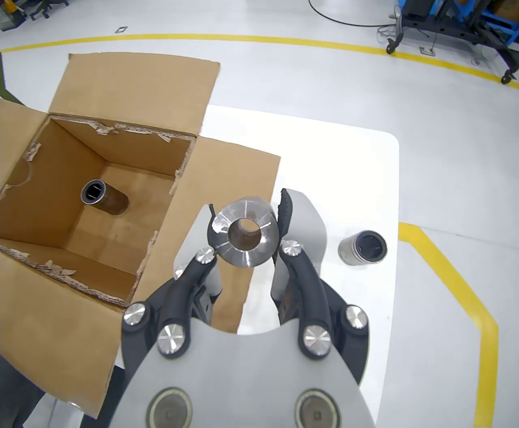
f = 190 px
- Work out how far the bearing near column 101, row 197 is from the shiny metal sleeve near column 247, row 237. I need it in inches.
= 14.2
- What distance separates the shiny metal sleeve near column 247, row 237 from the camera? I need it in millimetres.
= 108
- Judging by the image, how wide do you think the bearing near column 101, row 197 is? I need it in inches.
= 1.9
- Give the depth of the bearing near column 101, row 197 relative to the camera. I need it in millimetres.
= 343
